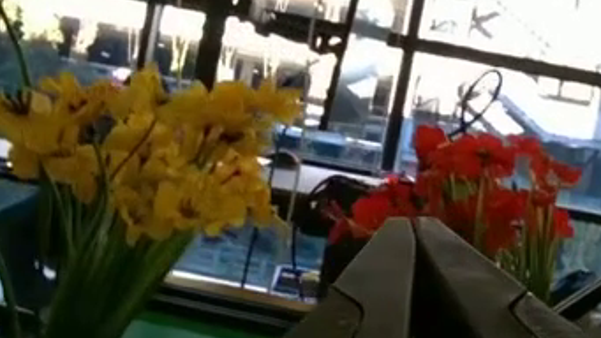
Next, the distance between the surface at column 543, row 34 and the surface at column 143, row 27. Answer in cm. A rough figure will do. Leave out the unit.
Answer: 226
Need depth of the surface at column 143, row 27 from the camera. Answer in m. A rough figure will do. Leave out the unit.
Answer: 3.27
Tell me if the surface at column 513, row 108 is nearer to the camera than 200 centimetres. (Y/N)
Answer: N
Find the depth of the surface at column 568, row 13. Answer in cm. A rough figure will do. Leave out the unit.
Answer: 303
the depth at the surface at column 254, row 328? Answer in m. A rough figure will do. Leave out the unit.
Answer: 0.77
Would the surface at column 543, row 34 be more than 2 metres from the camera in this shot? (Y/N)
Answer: Y
